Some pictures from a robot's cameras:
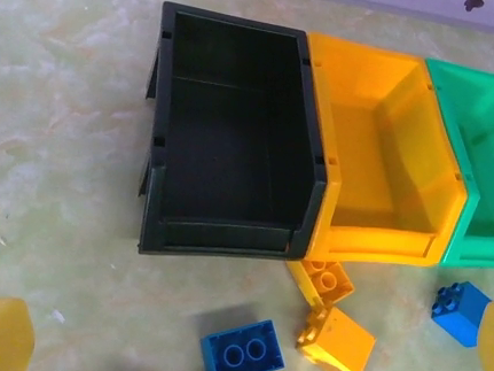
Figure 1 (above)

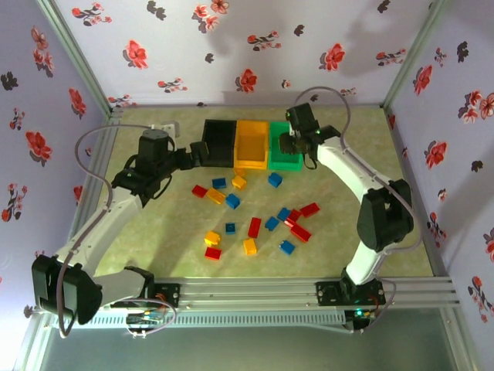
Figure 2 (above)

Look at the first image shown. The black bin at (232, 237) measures 0.119 m across.
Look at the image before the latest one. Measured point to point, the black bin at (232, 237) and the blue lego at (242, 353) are 0.075 m apart.
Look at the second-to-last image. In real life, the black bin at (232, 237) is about 0.181 m long.
